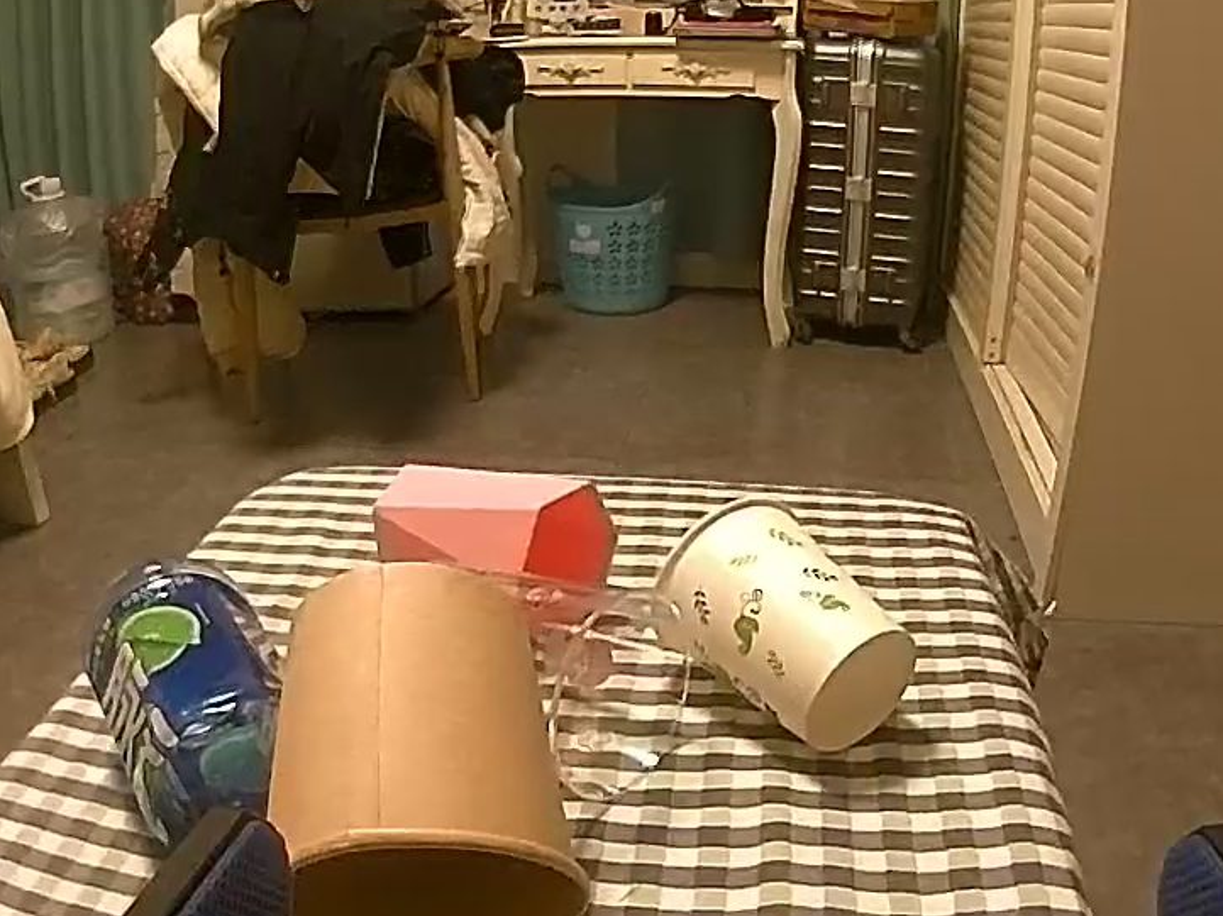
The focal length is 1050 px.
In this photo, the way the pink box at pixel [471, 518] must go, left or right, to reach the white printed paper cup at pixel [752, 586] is right.
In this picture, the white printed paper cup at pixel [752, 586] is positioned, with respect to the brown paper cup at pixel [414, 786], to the right.
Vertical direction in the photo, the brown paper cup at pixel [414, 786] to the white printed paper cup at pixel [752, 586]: up.
